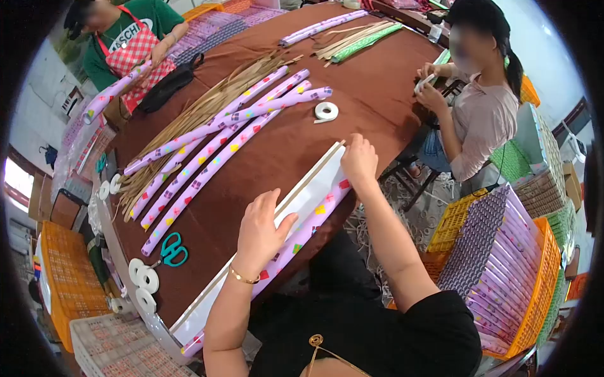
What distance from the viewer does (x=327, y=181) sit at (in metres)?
0.44

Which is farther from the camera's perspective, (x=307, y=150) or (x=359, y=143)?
(x=307, y=150)

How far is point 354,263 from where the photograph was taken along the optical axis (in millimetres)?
516

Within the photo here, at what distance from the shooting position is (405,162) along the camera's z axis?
1.08m

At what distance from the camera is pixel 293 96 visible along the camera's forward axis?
0.47 meters

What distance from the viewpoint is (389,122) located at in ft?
1.64

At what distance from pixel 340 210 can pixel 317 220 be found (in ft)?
0.22

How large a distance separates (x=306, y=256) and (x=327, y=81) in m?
0.53

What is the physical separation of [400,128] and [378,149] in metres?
0.10

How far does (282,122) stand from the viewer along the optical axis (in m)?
0.52

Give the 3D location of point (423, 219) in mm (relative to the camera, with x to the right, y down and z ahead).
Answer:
(851, 216, 1157)

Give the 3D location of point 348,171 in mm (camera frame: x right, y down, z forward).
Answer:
(98, -36, 403)

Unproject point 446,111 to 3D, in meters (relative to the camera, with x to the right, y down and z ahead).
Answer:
(0.446, -0.237, 0.440)

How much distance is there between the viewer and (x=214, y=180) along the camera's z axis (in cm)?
45.0

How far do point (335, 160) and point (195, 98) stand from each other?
21.44 inches

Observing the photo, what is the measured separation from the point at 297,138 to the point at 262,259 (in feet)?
1.07

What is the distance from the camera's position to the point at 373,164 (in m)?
0.40

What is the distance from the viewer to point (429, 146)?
2.243 feet

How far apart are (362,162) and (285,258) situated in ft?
0.82
